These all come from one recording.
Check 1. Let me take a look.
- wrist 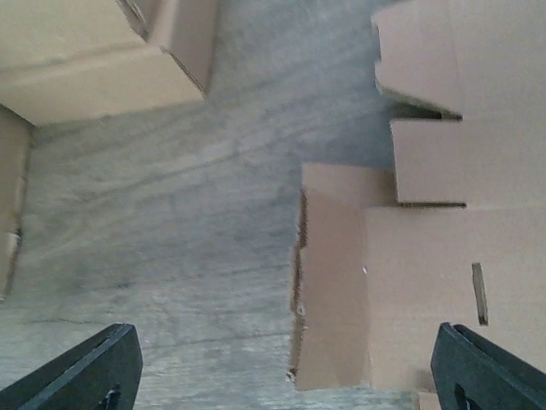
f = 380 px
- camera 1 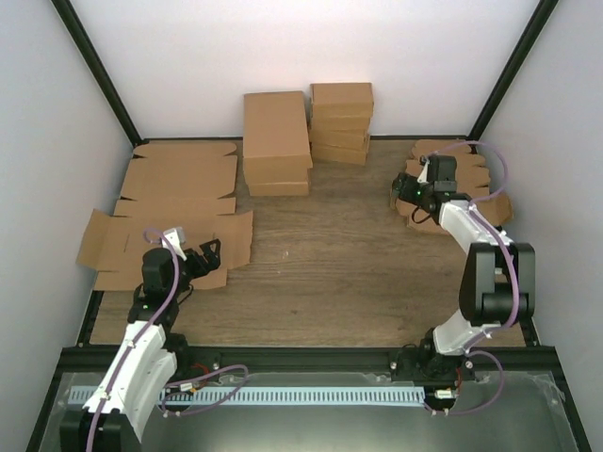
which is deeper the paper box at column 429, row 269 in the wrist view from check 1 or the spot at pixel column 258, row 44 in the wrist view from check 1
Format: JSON {"result": "spot at pixel column 258, row 44 in the wrist view from check 1"}
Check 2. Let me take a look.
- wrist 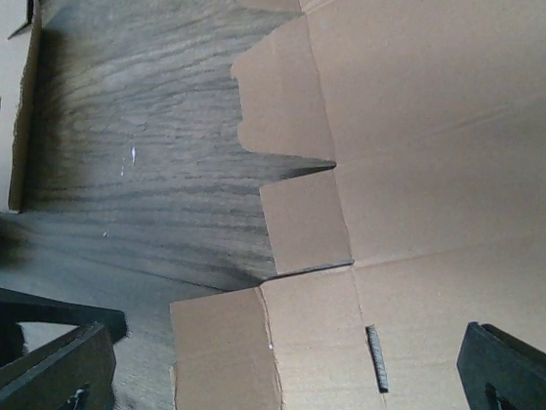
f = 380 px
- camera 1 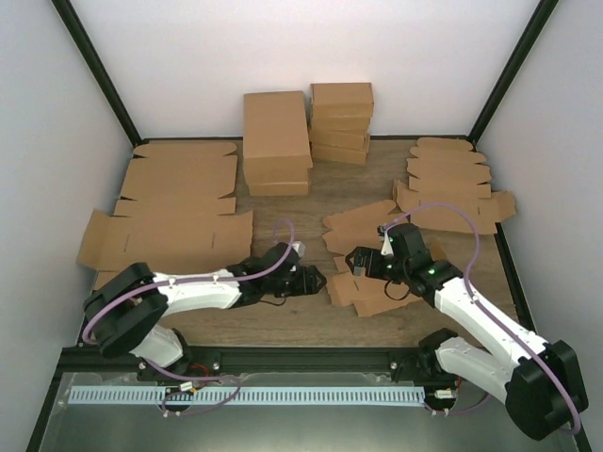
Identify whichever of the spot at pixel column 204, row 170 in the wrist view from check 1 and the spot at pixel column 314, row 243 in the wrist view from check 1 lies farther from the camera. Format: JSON {"result": "spot at pixel column 204, row 170 in the wrist view from check 1"}
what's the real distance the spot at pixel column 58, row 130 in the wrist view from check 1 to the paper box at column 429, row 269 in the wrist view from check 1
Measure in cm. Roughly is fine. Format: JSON {"result_cm": 33}
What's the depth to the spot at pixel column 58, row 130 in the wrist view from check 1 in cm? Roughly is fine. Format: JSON {"result_cm": 34}
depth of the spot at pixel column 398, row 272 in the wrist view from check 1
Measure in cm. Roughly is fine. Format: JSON {"result_cm": 19}
